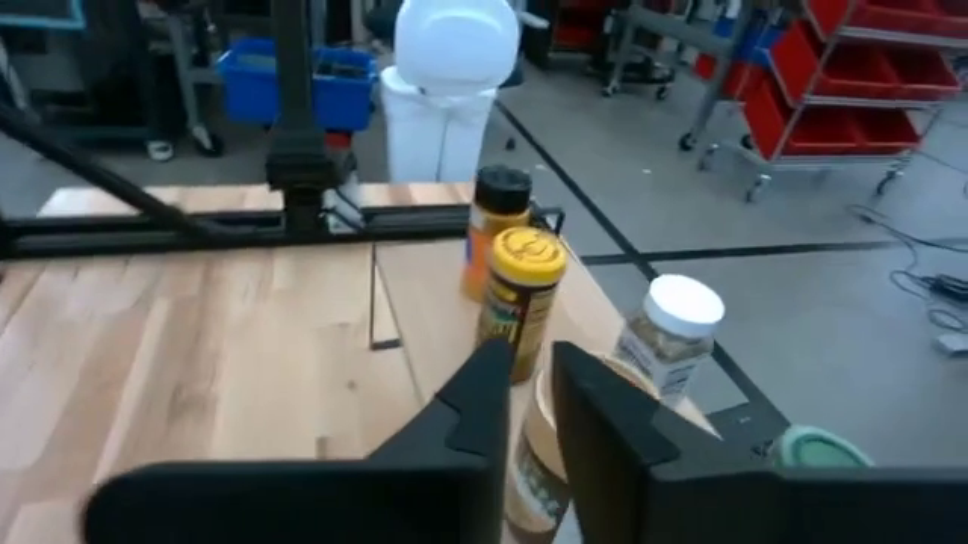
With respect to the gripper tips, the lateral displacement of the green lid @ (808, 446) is 131 millimeters to the right.
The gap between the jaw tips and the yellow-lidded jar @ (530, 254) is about 199 millimeters.
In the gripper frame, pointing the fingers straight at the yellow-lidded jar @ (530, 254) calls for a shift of 16 millimeters to the right and 39 millimeters down.
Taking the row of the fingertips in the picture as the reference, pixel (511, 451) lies below it.
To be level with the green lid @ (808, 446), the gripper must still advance 79 millimeters.
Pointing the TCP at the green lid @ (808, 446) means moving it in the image down.
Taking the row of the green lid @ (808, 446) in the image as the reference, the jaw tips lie above it.
